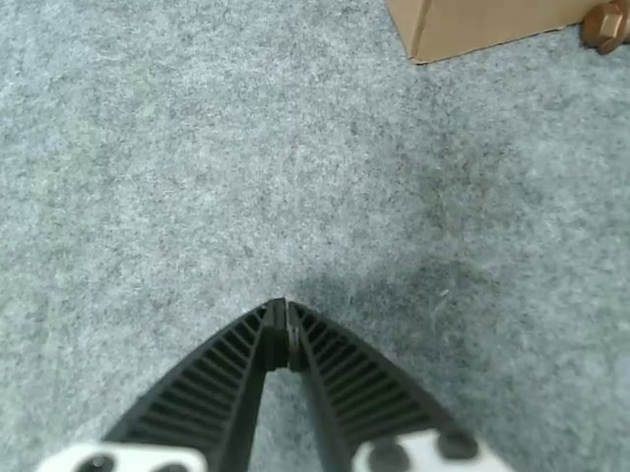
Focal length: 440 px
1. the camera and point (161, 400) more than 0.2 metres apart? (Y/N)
N
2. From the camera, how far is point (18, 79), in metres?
0.191 metres
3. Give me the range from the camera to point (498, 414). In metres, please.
0.145 metres
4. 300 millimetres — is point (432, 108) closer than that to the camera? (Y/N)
Y
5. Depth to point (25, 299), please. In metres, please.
0.160 metres
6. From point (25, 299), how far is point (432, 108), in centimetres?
17.1 centimetres
